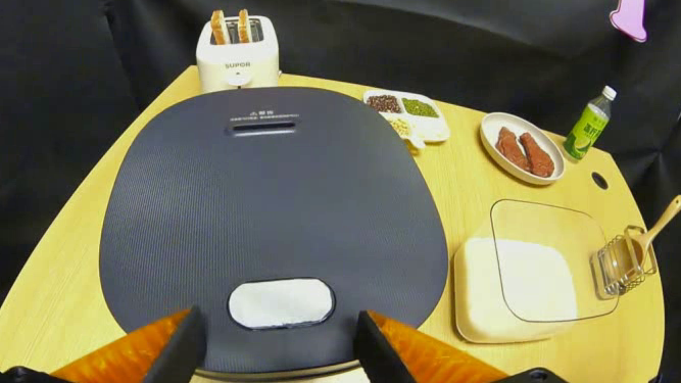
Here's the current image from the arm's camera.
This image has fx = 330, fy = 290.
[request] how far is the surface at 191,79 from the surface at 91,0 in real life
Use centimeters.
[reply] Roughly 39.1 cm.
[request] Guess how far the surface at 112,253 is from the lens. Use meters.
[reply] Roughly 0.154 m.
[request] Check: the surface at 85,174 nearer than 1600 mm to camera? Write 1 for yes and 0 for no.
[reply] 1
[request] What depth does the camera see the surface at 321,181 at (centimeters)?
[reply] Roughly 20.7 cm.
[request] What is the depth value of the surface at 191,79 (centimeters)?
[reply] Roughly 53.9 cm.
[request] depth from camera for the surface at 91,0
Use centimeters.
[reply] Roughly 45.7 cm.
